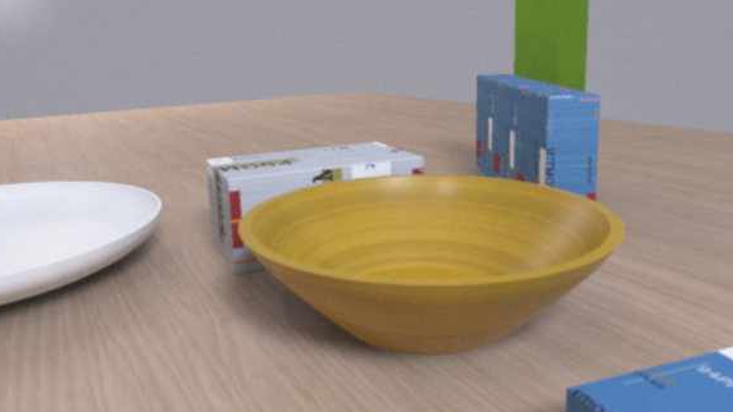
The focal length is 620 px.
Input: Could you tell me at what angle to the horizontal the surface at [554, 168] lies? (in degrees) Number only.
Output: 90
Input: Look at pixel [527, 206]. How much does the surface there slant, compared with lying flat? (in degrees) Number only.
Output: 52
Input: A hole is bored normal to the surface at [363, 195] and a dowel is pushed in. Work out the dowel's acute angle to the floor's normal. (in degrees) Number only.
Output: 54
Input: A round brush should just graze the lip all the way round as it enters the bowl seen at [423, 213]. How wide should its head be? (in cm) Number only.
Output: 13
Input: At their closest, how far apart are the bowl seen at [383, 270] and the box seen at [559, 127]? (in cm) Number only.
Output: 5
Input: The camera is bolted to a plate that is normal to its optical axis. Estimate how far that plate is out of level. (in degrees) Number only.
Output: 75
